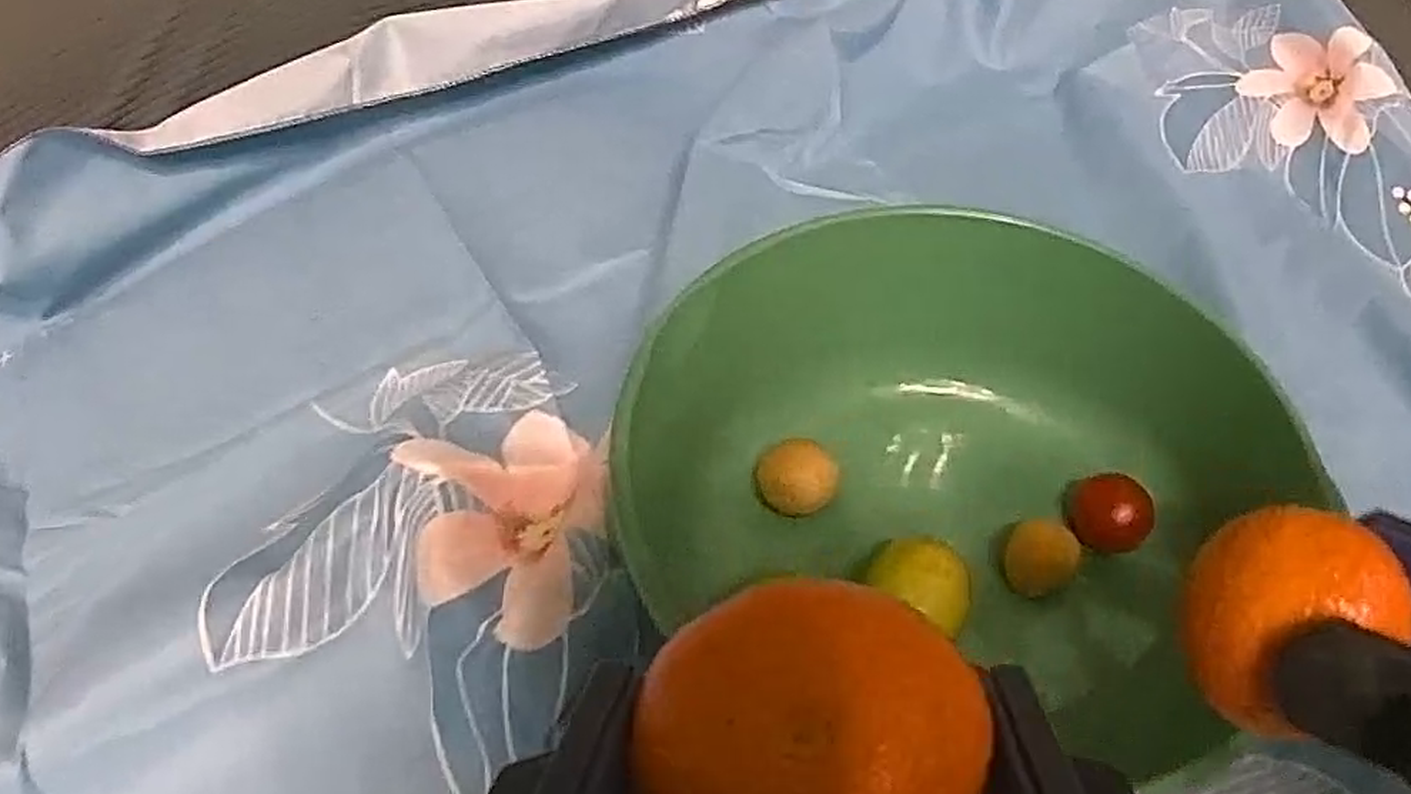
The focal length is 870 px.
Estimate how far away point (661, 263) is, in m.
0.357
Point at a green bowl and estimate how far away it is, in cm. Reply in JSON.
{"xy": [973, 362], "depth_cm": 32.1}
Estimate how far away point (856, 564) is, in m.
0.285
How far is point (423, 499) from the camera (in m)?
0.251
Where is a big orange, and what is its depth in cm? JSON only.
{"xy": [806, 734], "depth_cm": 9.0}
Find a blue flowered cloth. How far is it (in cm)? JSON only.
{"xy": [141, 521], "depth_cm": 26.0}
